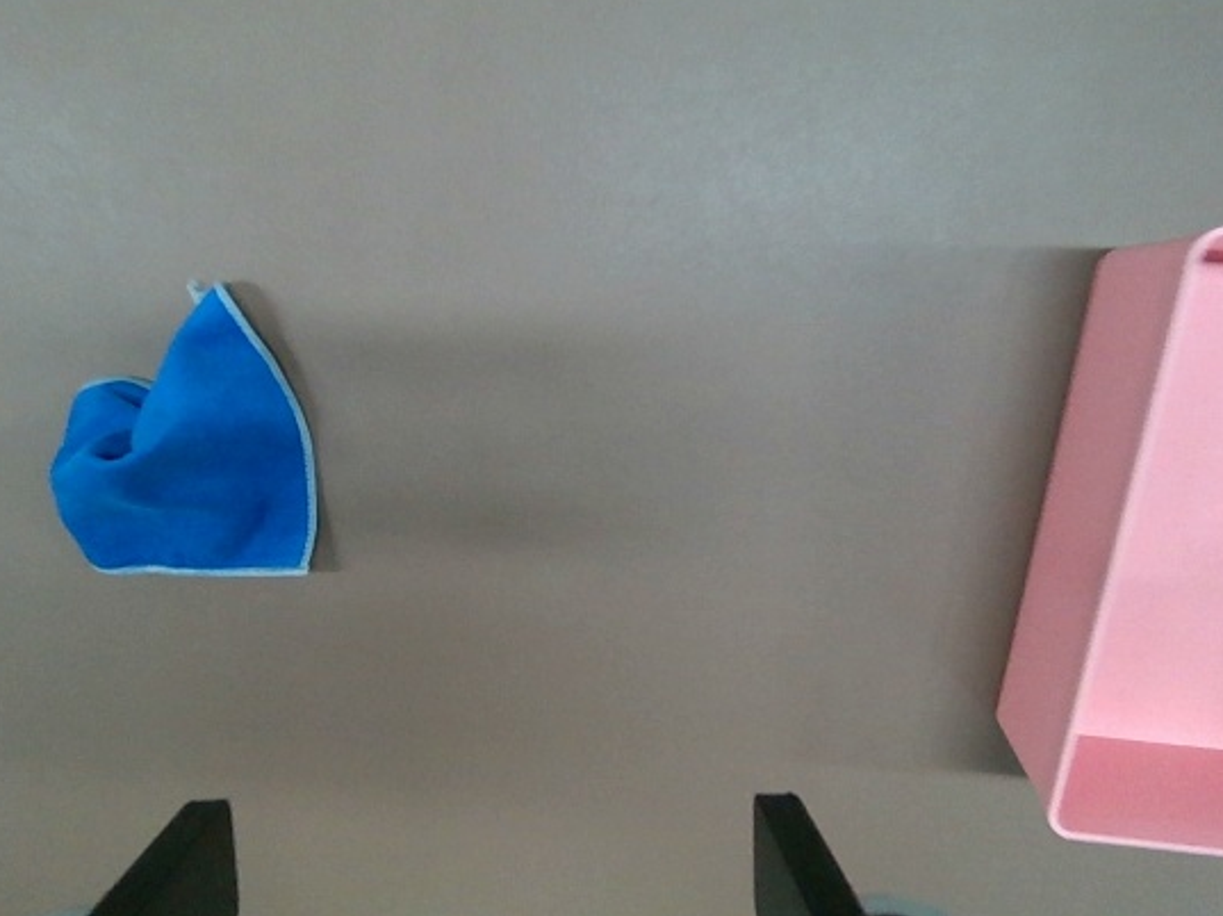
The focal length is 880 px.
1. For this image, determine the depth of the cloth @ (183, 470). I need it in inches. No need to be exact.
Roughly 21 in.
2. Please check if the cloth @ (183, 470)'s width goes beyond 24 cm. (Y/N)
N
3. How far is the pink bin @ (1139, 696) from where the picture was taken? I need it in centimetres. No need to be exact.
Maybe 56 cm.
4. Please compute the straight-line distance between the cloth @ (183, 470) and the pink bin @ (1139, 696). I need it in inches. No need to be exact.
Somewhere around 24 in.
